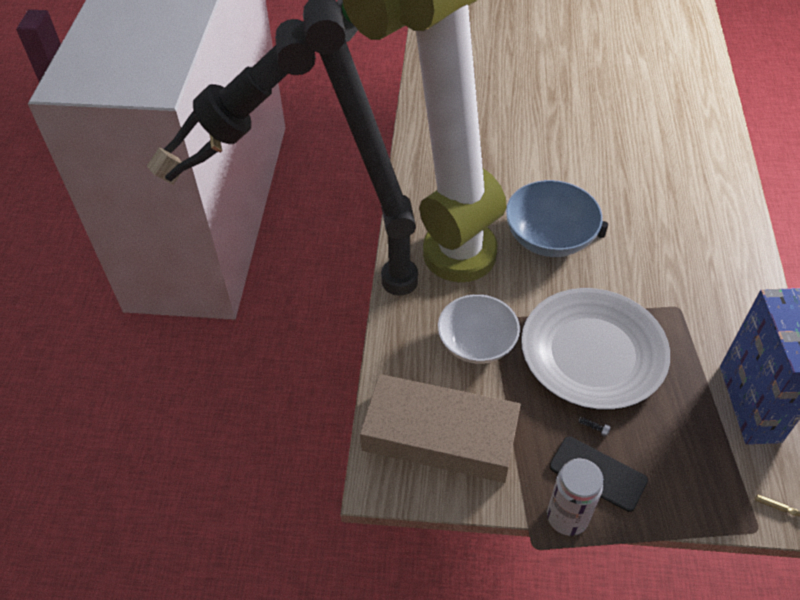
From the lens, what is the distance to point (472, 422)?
1.301 m

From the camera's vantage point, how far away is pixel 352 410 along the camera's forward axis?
2.098m

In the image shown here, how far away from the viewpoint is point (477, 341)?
145.8cm

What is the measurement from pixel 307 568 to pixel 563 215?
37.61 inches

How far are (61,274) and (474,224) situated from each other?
1.452 m

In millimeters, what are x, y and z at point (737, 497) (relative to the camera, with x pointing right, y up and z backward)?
(520, -304, -1278)

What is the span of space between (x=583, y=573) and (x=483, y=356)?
697mm

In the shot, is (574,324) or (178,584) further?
(178,584)

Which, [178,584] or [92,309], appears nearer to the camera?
[178,584]

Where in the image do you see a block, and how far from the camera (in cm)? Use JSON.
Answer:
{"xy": [163, 164], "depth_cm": 122.6}

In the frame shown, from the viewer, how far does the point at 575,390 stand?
138.6 centimetres

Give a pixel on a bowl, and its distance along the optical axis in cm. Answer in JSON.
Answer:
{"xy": [553, 217], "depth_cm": 163.7}

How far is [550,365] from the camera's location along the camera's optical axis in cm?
142.1

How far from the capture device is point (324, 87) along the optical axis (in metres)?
2.893

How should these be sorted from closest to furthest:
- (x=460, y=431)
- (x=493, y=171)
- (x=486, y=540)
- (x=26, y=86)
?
1. (x=460, y=431)
2. (x=493, y=171)
3. (x=486, y=540)
4. (x=26, y=86)

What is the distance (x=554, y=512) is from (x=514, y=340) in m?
0.315

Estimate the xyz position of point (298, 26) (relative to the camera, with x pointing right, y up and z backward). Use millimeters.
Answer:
(-136, 365, -1108)

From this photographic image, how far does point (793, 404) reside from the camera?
48.67 inches

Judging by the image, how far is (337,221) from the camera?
2.500m
